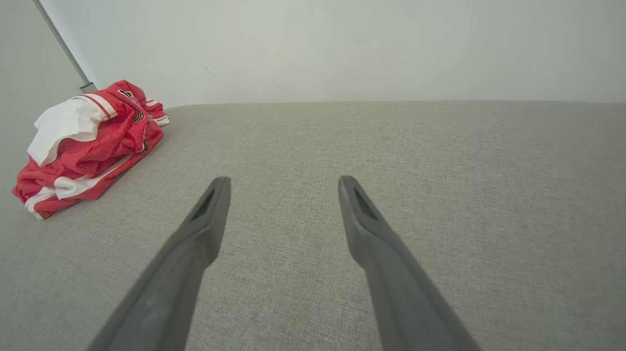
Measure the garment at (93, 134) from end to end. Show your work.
True size ≈ 21.5 cm
Edge pixels: (20, 199), (142, 91)
Apparent size = √((142 - 20)² + (199 - 91)²) = 163 px
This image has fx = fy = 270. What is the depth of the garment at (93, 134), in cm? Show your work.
Distance = focal length × true size / apparent size = 270 × 21.5 / 163 = 35.6 cm
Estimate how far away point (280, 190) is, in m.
0.26
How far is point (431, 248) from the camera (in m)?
0.19
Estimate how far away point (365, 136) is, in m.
0.31
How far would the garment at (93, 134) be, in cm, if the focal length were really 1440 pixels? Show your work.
Distance = focal length × true size / apparent size = 1440 × 21.5 / 163 = 189.9 cm
